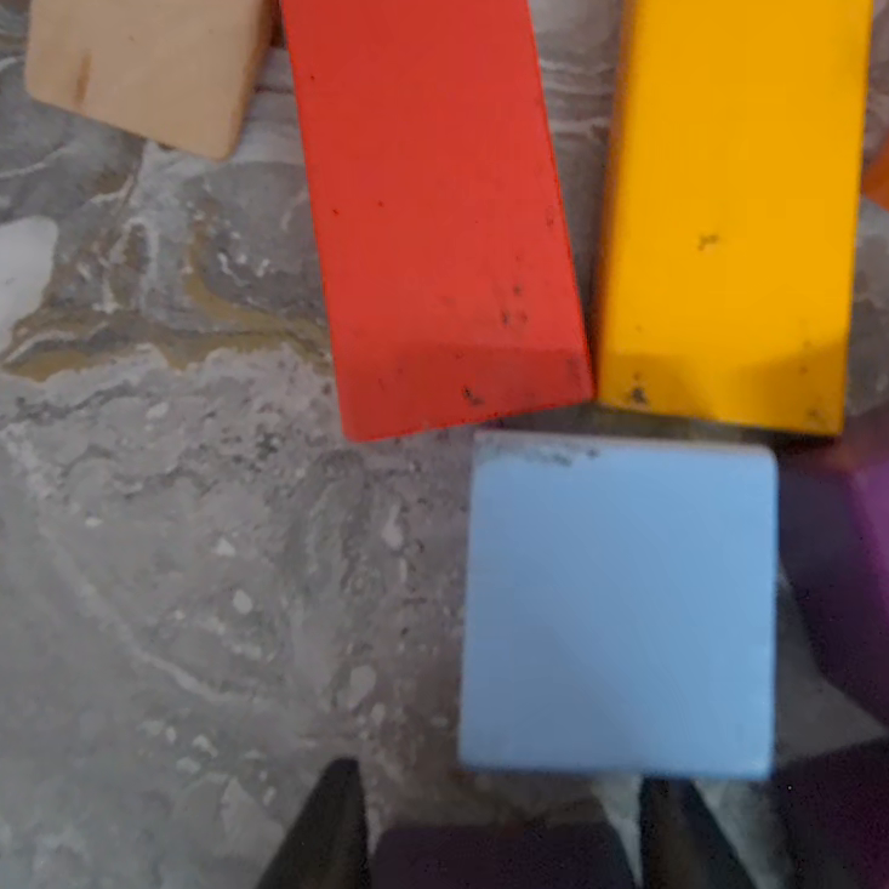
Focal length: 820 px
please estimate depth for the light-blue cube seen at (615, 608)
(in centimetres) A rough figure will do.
8 centimetres
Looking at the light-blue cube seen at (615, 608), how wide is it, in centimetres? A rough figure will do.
3 centimetres
